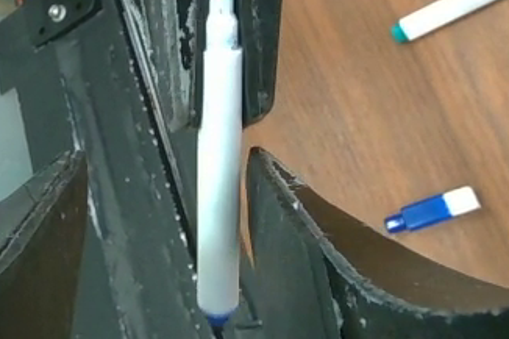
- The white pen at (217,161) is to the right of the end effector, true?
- yep
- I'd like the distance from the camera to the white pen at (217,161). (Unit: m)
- 0.13 meters
